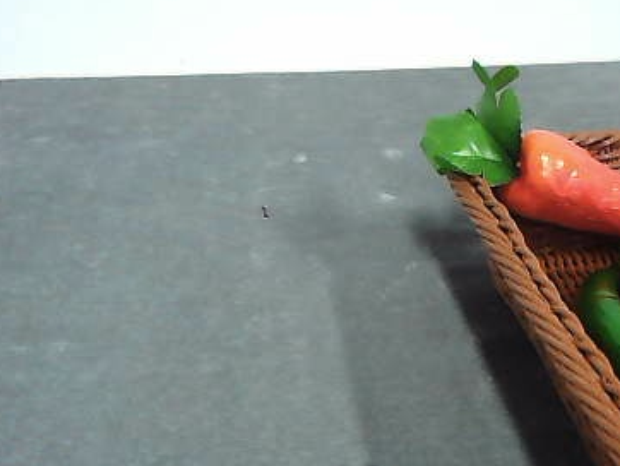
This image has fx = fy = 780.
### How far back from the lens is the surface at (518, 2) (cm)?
approximately 75.6 cm

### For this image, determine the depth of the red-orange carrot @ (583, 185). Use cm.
approximately 36.9 cm

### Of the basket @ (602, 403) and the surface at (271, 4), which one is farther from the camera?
the surface at (271, 4)

